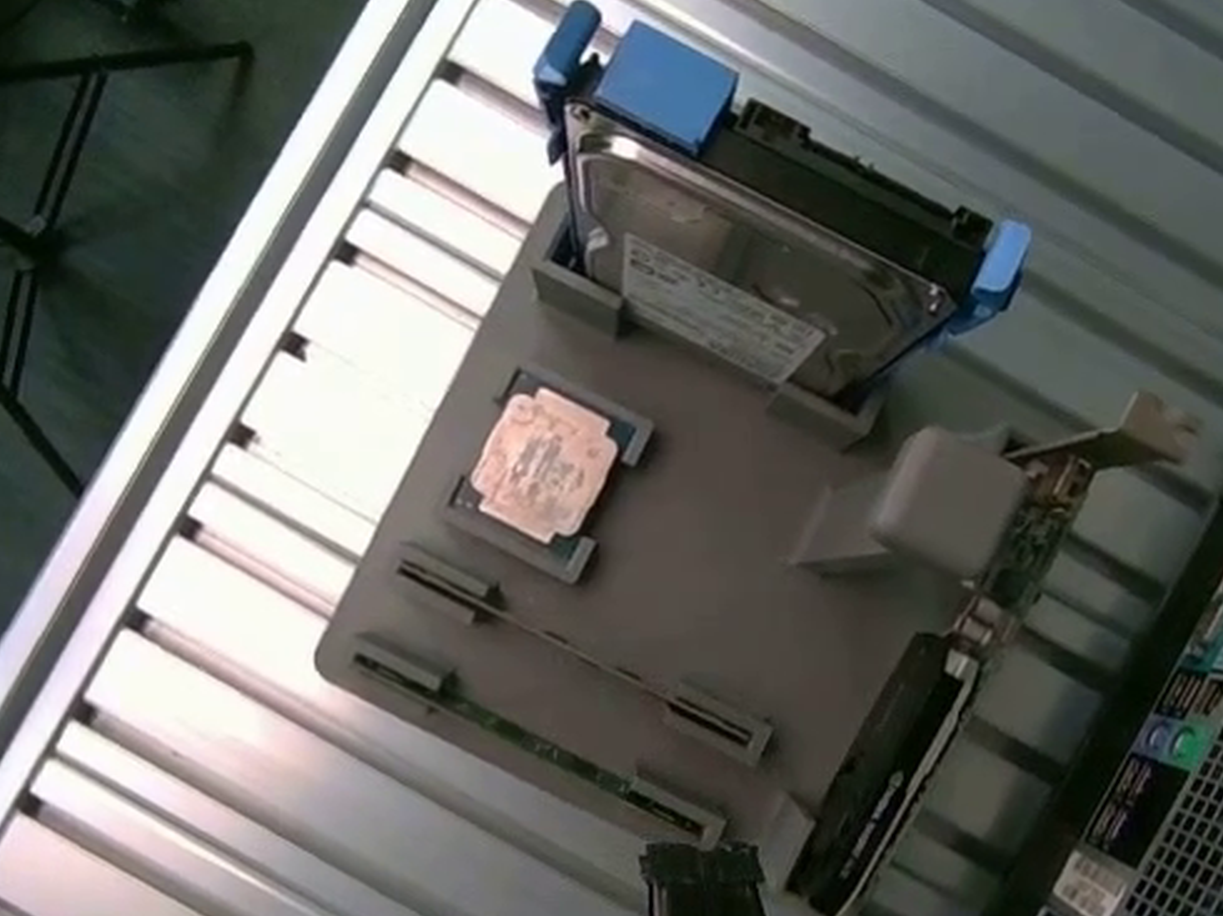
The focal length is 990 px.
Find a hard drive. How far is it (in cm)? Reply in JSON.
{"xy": [747, 240], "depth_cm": 23.3}
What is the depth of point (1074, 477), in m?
0.287
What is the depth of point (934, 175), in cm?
37.4
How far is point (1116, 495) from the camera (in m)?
0.373
